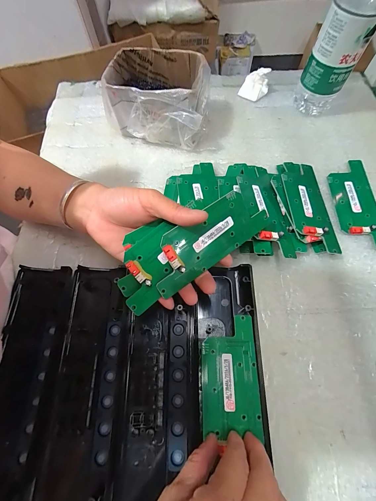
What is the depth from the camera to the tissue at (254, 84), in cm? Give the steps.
Opposite edges: (268, 68), (252, 101)
Physical size across the view ≈ 6.2 cm
Apparent size = √((268 − 252)² + (101 − 68)²) = 37 px
Focal length ≈ 230 px
Depth = focal length × physical size ÷ apparent size = 230 × 6.2 ÷ 37 = 38.5 cm
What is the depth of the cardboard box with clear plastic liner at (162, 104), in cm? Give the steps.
Opposite edges: (101, 91), (209, 91)
Physical size across the view ≈ 15.7 cm
Apparent size = 209 − 101 = 108 px
Depth = focal length × physical size ÷ apparent size = 230 × 15.7 ÷ 108 = 33.4 cm
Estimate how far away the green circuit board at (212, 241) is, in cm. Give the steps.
Opposite edges: (156, 286), (266, 206)
Physical size across the view ≈ 13.0 cm
Apparent size = √((266 − 156)² + (286 − 206)²) = 136 px
Depth = focal length × physical size ÷ apparent size = 230 × 13.0 ÷ 136 = 22.0 cm
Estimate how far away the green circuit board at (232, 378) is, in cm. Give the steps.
Opposite edges: (235, 315), (243, 435)
Physical size across the view ≈ 11.9 cm
Apparent size = √((243 − 235)² + (435 − 315)²) = 120 px
Depth = focal length × physical size ÷ apparent size = 230 × 11.9 ÷ 120 = 22.8 cm
